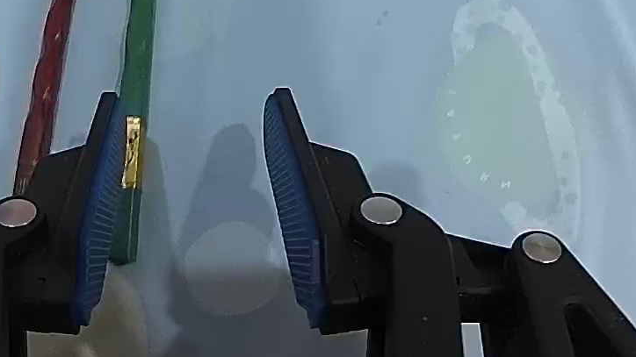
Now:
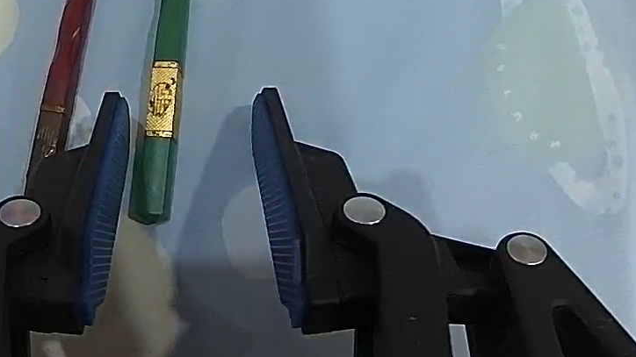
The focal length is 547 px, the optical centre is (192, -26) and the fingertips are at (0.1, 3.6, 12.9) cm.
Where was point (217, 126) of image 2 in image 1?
[205, 150]
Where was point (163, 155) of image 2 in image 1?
[129, 204]
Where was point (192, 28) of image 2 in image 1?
[155, 84]
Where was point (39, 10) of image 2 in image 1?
[15, 67]
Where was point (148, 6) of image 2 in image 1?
[114, 62]
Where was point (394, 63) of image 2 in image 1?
[347, 111]
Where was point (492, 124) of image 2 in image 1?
[442, 168]
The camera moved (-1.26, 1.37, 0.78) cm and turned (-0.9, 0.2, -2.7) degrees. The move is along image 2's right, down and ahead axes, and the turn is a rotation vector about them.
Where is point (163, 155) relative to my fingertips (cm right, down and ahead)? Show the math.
Same point in image 1: (129, 204)
Lens distortion: too large to triangulate
Depth by eye ≈ 12.4 cm
Right of the camera ≈ -0.7 cm
Down from the camera ≈ 4.3 cm
From the fingertips = (right, down, depth) - fingertips = (-0.7, 4.3, 12.4) - (0.1, 3.6, 12.9) = (-0.8, 0.7, -0.5) cm
Would closing now pinch that exact spot? yes
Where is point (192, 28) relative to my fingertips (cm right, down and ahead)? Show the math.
Same point in image 1: (155, 84)
Lens distortion: small
Without the rotation = (155, 84) rotated by (0.9, -0.2, 2.7) degrees = (148, 73)
Disparity in y = 73 - 28 = 45 px
Pixels from centre = 73 - (-26) = 99 px
Depth = (focal length * move down - pixels from centre * move ahead) / disparity = (547 * 1.37 - 99 * 0.78) / 45 = (749.39 - 77.22) / 45 = 672.17 / 45 = 14.9 cm
Right of the camera = (x - centre x) * depth / focal length = (192 - 192) * 14.9 / 547 = 0.0 cm
Down from the camera = (y - centre y) * depth / focal length = (28 - (-26)) * 14.9 / 547 = 1.5 cm
From the fingertips = (right, down, depth) - fingertips = (0.0, 1.5, 14.9) - (0.1, 3.6, 12.9) = (-0.1, -2.1, 2.0) cm
Would closing now pinch that exact spot? no
